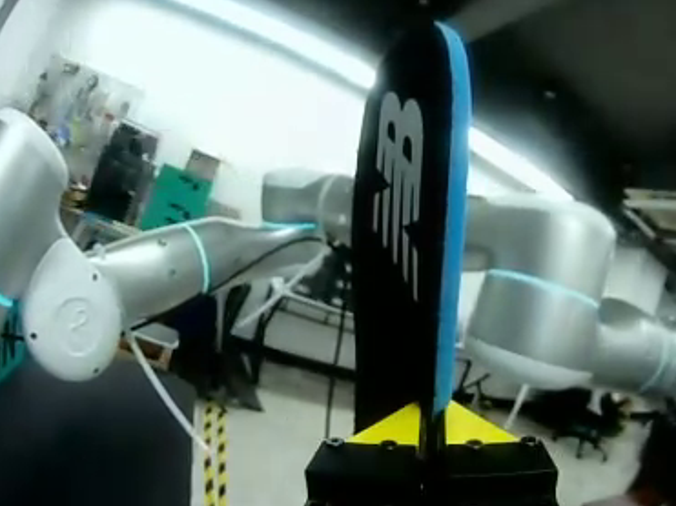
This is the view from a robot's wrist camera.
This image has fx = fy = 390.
Which is at less depth: the spot at [274, 368] or the spot at [574, 348]? the spot at [574, 348]
Could you estimate how far the spot at [461, 130] is from the camera? 0.10 m
Which of the spot at [523, 172] or the spot at [534, 50] is the shorter distance from the camera? the spot at [534, 50]
What distance separates the spot at [665, 20] from the camera? 1.49 m
Depth to the spot at [611, 48], please. 2.07 m
